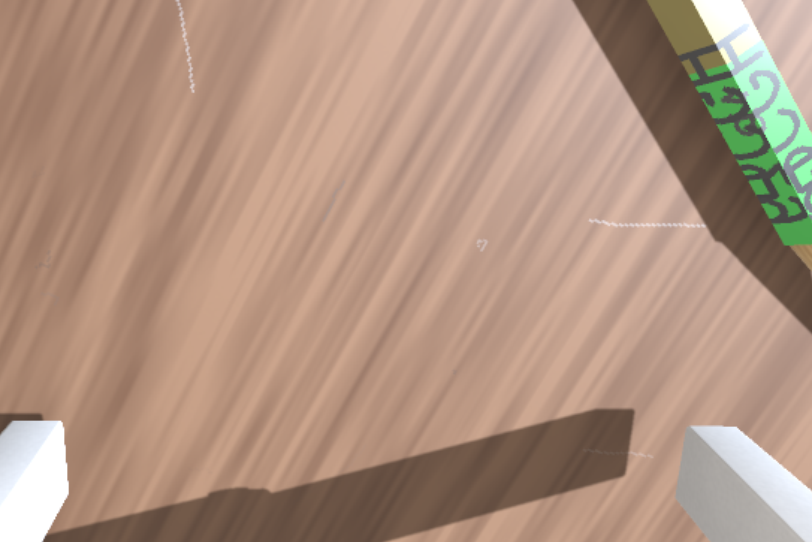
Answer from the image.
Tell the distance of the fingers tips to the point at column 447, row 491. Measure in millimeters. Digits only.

19

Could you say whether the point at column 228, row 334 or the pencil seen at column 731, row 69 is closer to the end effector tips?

point at column 228, row 334

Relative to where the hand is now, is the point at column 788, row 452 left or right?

right

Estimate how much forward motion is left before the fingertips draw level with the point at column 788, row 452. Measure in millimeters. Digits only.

12

